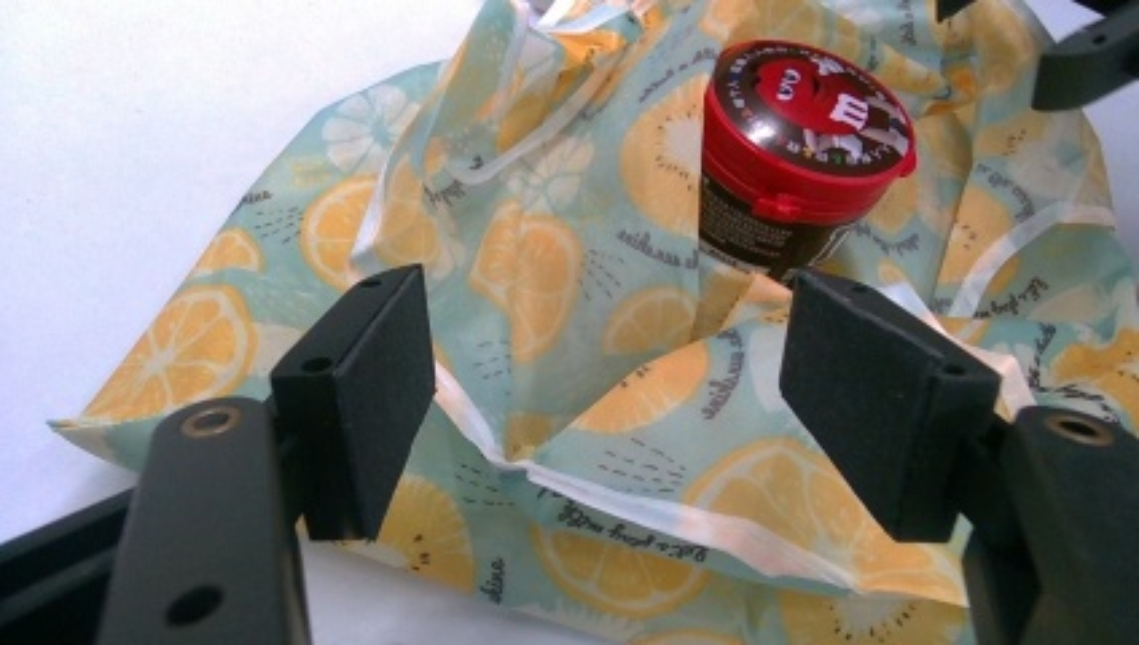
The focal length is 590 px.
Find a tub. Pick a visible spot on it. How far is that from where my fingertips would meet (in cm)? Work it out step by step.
Where the fingertips would meet: at (595, 297), depth ≈ 10.8 cm
Tub: at (804, 151), depth ≈ 15.7 cm
Forward = object depth − fingertip depth = 15.7 − 10.8 = 4.9 cm
Right of the fingertips ≈ 5.9 cm
Down from the fingertips ≈ -4.2 cm
Distance = √(forward² + right² + down²) = √(4.9² + 5.9² + (-4.2)²) = 8.7 cm
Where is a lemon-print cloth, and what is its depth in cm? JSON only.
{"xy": [535, 270], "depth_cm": 17.1}
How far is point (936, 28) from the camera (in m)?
0.24
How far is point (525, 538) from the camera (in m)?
0.14
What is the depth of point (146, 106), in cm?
23.2
